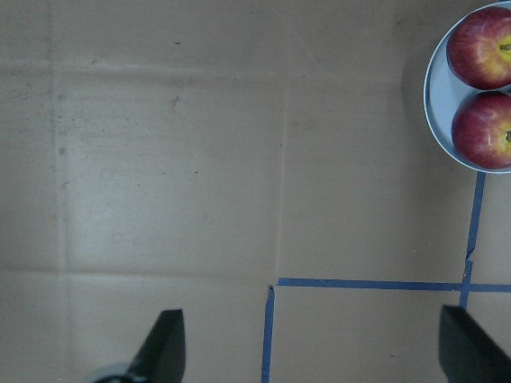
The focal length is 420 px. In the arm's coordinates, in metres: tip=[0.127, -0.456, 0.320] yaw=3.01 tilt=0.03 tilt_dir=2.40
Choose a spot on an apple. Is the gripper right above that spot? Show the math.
Apple: at (491, 47)
Spot straight below the gripper: (282, 186)
Error right in the picture ≈ 0.196 m
Error up in the picture ≈ 0.141 m
Picture right, in the arm's axes = (cos(yaw), sin(yaw)) = (cos(3.01), sin(3.01)) = (-0.991, 0.131)
Picture up, in the arm's axes = (-sin(yaw), cos(yaw)) = (-0.131, -0.991)
Move = error right · picture right + error up · picture up = 0.196 · (-0.991, 0.131) + 0.141 · (-0.131, -0.991) = (-0.213, -0.114) m
Target = tip + move = (0.127, -0.456) + (-0.213, -0.114) = (-0.086, -0.570) m
Distance to move = √((-0.213)² + (-0.114)²) = 0.242 m
Lined up (within 0.02 m)? 0.242 ≥ 0.02, so no
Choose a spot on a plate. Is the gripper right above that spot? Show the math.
Plate: at (445, 90)
Spot straight below the gripper: (282, 186)
Error right in the picture ≈ 0.181 m
Error up in the picture ≈ 0.106 m
Picture right, in the arm's axes = (cos(yaw), sin(yaw)) = (cos(3.01), sin(3.01)) = (-0.991, 0.131)
Picture up, in the arm's axes = (-sin(yaw), cos(yaw)) = (-0.131, -0.991)
Move = error right · picture right + error up · picture up = 0.181 · (-0.991, 0.131) + 0.106 · (-0.131, -0.991) = (-0.193, -0.081) m
Target = tip + move = (0.127, -0.456) + (-0.193, -0.081) = (-0.066, -0.537) m
Distance to move = √((-0.193)² + (-0.081)²) = 0.209 m
Lined up (within 0.02 m)? 0.209 ≥ 0.02, so no
